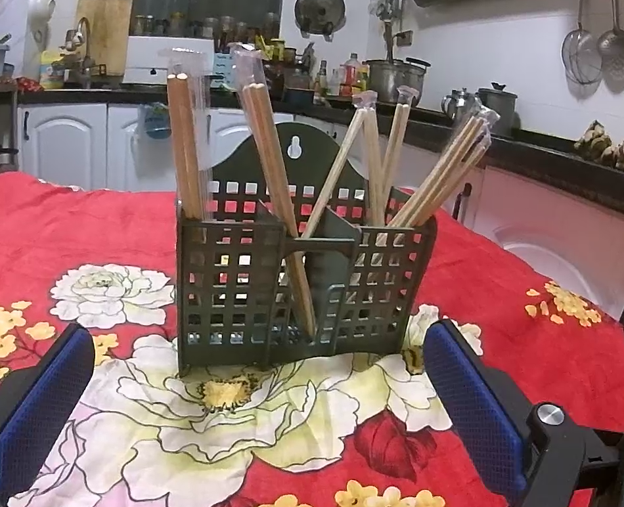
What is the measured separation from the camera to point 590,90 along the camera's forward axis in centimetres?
90.4

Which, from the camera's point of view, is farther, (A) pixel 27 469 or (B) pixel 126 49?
(B) pixel 126 49

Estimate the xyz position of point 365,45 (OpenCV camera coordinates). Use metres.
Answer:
(0.356, -1.232, 2.197)

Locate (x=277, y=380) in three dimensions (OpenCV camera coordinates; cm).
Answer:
(-2.0, 8.2, 25.2)

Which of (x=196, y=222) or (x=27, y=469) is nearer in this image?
(x=27, y=469)

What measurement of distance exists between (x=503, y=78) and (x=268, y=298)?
1387 mm

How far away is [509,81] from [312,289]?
4.388 ft

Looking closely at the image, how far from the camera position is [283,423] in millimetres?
221

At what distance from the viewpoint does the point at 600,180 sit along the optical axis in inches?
16.27

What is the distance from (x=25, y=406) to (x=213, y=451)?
0.147 m

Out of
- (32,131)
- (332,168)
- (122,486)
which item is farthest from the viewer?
(32,131)

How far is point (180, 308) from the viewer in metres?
0.241

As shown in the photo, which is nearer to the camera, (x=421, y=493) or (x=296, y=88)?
(x=421, y=493)

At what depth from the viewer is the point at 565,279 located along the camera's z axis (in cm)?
49.6

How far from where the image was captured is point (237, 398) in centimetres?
23.2

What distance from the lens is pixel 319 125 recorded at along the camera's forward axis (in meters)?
1.472

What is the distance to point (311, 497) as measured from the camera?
0.178m

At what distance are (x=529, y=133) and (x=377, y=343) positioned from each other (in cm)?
118.0

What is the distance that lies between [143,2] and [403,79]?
1616 mm

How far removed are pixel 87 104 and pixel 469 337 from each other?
1694 millimetres

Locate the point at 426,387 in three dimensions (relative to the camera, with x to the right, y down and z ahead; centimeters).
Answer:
(8.5, 9.7, 27.5)

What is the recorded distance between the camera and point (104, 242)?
1.356 ft

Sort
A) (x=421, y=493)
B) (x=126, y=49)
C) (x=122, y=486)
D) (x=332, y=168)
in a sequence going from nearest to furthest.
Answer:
(x=122, y=486), (x=421, y=493), (x=332, y=168), (x=126, y=49)
